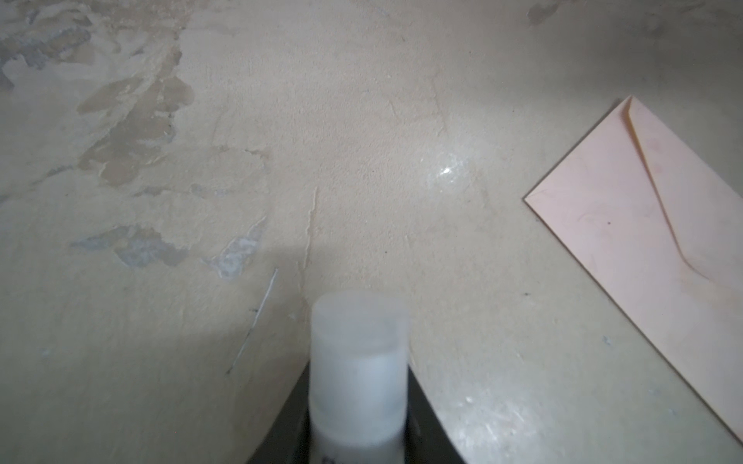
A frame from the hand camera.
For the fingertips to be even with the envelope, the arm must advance 3 inches.
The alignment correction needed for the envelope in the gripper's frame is 6 inches to the right and 1 inch up.
